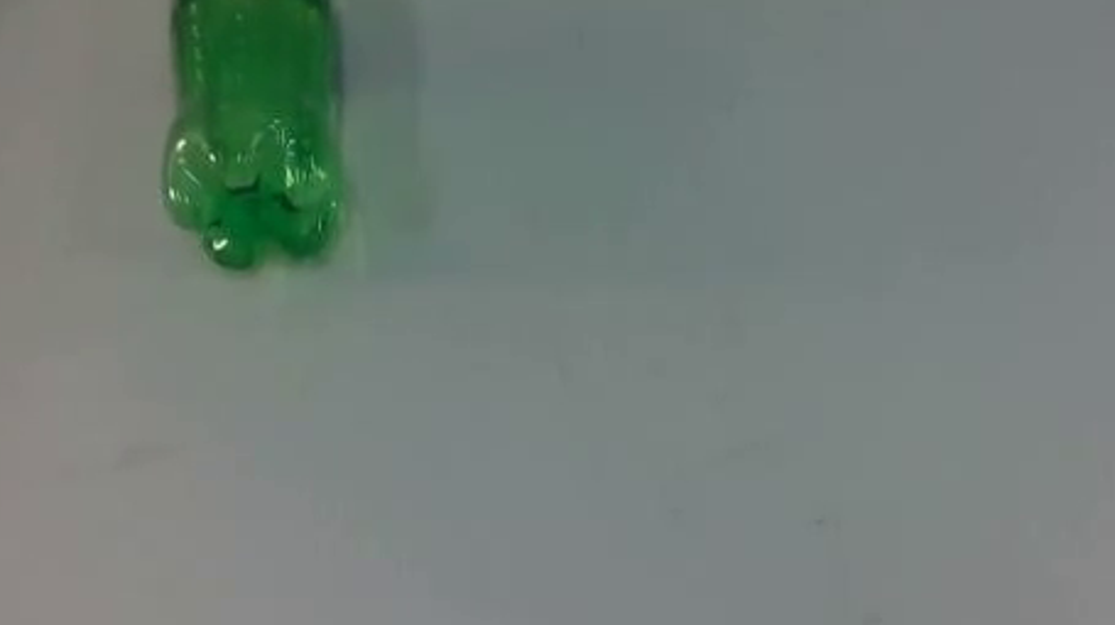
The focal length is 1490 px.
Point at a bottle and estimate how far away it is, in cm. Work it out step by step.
Location: (253, 170)
Edges: (175, 42), (336, 42)
Size in the image = 336 - 175 = 161 px
True size ≈ 6.1 cm
Distance from the camera = focal length · true size / size in the image = 1490 · 6.1 / 161 = 56.5 cm
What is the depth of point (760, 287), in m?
0.532
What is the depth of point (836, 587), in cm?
45.3
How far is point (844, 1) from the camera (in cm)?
63.5
